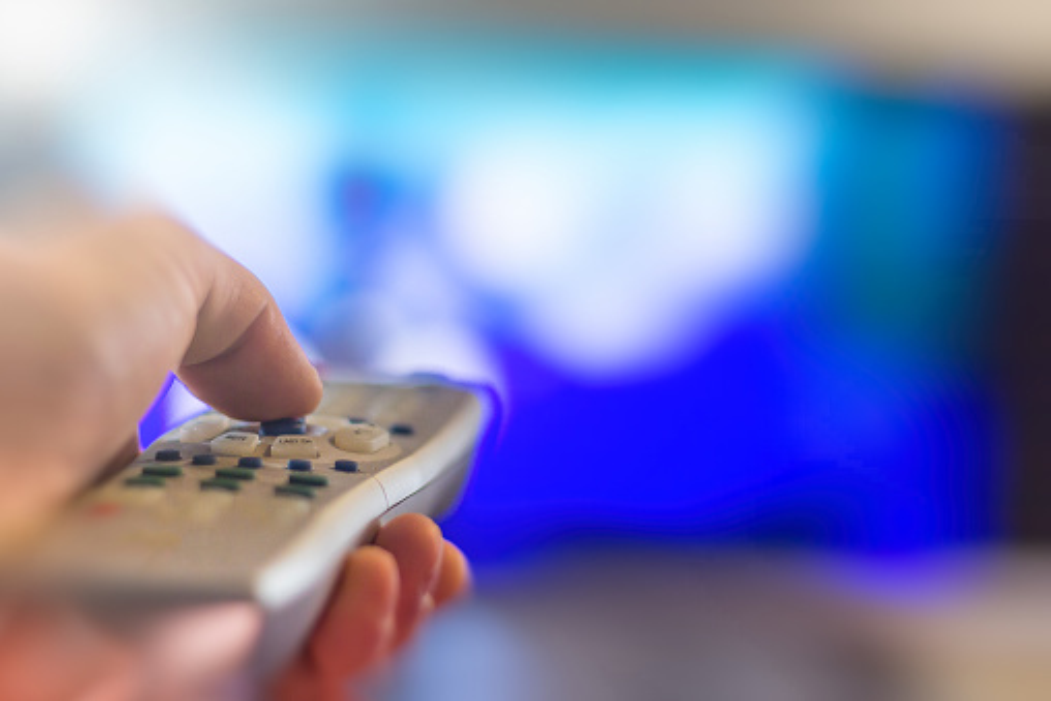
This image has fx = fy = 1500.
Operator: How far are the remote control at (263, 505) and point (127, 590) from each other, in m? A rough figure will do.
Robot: 0.05
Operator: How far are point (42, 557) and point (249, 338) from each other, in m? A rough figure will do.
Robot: 0.08
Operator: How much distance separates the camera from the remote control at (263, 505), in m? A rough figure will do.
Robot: 0.29
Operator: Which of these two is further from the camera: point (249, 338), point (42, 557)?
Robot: point (249, 338)
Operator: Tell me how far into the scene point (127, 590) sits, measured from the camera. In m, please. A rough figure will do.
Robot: 0.25
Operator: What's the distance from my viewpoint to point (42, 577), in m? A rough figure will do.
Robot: 0.25
